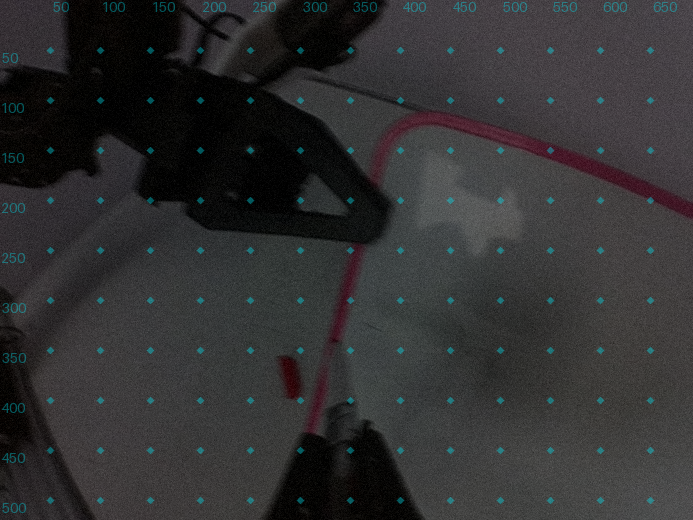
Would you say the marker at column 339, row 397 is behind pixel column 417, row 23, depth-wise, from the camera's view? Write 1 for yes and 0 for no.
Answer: 0
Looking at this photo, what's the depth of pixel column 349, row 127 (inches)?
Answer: 22.8 inches
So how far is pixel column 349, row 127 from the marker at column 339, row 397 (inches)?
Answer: 21.1 inches
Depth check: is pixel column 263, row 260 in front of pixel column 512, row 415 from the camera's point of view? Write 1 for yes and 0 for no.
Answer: 0
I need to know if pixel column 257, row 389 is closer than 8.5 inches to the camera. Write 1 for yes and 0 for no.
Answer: 0
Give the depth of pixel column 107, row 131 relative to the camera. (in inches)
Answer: 8.0 inches
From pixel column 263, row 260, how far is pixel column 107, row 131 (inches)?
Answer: 9.8 inches
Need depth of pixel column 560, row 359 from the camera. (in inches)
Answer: 5.1 inches
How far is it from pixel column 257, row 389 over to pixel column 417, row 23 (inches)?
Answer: 22.2 inches
